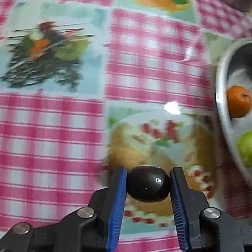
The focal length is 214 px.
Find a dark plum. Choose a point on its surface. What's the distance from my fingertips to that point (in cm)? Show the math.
Where the fingertips would meet: pixel (145, 171), depth ≈ 13.1 cm
Dark plum: pixel (148, 183), depth ≈ 11.0 cm
Forward = object depth - fingertip depth = 11.0 - 13.1 = -2.1 cm
Right of the fingertips ≈ 0.2 cm
Down from the fingertips ≈ 0.1 cm
Distance = √(forward² + right² + down²) = √((-2.1)² + 0.2² + 0.1²) = 2.1 cm
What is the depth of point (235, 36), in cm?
29.5
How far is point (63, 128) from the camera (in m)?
0.18
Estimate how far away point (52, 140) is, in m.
0.17
